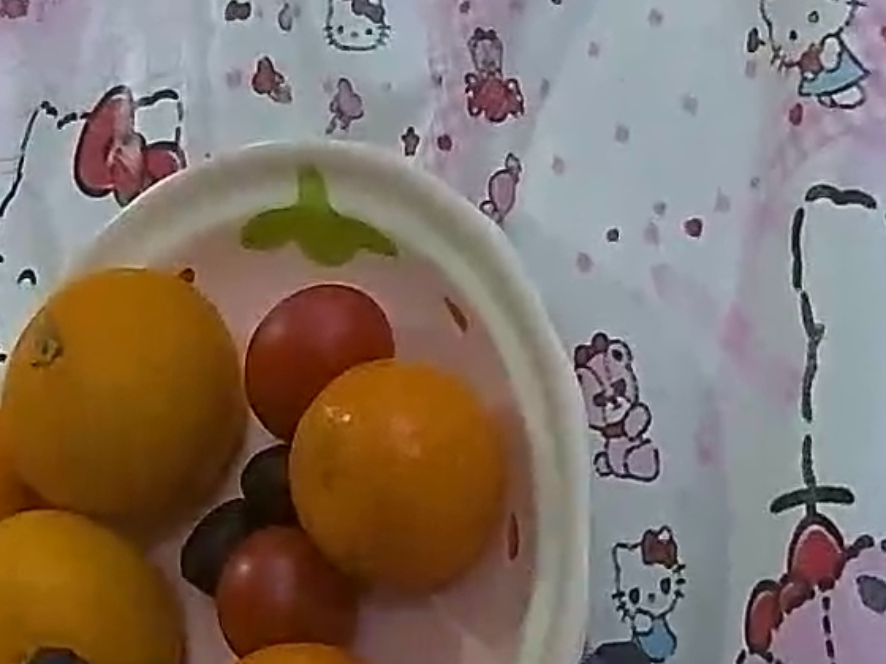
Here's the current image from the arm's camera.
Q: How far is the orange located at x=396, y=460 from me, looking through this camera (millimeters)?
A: Maybe 176 millimeters.
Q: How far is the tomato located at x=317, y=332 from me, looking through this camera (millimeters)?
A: Maybe 206 millimeters.
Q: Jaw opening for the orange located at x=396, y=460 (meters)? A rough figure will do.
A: Approximately 0.04 meters.
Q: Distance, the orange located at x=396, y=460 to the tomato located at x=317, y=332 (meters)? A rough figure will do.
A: ~0.04 meters
